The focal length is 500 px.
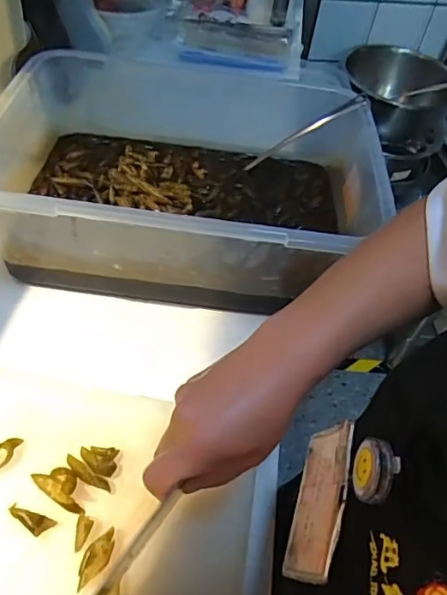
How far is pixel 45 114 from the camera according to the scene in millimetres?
616

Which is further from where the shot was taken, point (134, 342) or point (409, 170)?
point (409, 170)

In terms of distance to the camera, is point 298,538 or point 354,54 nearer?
point 298,538

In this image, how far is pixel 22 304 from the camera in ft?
1.72

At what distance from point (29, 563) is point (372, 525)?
0.25 m

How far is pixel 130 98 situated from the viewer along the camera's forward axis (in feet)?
2.16

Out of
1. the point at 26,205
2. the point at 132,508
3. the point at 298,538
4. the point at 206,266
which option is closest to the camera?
the point at 298,538

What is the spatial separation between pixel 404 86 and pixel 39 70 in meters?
1.03

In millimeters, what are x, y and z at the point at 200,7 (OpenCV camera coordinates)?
(-44, -561, 950)

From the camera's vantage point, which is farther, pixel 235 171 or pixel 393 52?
pixel 393 52

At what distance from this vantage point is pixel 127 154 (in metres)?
0.64

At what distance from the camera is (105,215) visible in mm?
425

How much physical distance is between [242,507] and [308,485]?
0.255 ft

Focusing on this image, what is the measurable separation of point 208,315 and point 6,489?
0.25 metres

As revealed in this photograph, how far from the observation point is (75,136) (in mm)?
657

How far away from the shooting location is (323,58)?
129.3 cm

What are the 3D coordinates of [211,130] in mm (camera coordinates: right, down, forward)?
(-18, -241, 715)

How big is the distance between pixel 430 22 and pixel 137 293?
3.974 ft

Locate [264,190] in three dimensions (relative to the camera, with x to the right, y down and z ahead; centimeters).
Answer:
(5.1, -13.6, 62.8)

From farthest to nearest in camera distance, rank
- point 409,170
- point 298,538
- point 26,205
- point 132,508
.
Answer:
point 409,170 > point 26,205 > point 132,508 > point 298,538

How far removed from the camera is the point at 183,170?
644mm

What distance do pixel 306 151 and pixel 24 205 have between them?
0.39 meters

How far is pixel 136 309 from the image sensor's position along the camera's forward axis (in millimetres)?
536
